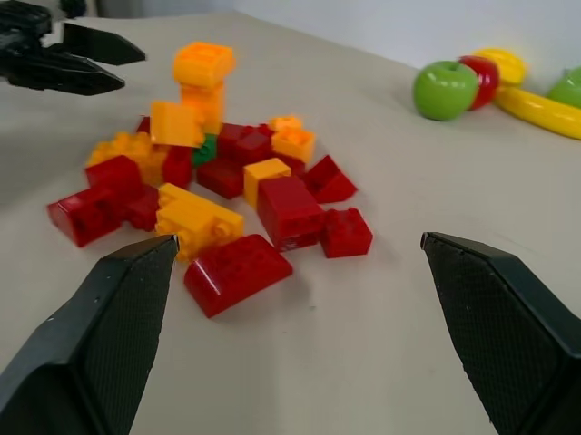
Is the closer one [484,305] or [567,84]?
[484,305]

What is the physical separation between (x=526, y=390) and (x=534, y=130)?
1.676 ft

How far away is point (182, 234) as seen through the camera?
0.213m

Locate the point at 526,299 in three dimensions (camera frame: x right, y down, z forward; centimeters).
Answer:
(4.4, 1.5, 6.4)

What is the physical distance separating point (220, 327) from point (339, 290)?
0.077 m

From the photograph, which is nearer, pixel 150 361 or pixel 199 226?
pixel 150 361

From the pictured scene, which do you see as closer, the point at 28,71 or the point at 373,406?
the point at 373,406

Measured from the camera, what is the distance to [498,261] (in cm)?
7.4

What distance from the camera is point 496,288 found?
0.070m

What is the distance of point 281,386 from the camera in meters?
0.175

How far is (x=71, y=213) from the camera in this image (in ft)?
0.698

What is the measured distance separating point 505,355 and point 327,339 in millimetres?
138

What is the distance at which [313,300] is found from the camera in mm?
219

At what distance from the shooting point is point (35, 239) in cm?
23.6

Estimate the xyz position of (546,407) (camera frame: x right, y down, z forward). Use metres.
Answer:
(0.044, 0.032, 0.059)

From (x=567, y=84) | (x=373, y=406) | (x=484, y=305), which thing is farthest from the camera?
(x=567, y=84)

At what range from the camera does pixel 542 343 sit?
59 mm

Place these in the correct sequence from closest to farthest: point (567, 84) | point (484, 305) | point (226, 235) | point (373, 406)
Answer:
point (484, 305), point (373, 406), point (226, 235), point (567, 84)

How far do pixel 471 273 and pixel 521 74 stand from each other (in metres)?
0.585

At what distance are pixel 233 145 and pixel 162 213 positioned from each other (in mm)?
102

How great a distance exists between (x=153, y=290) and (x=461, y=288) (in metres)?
0.072

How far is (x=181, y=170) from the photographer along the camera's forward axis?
0.266 meters

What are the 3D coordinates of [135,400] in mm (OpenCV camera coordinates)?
(-31, 37, 72)
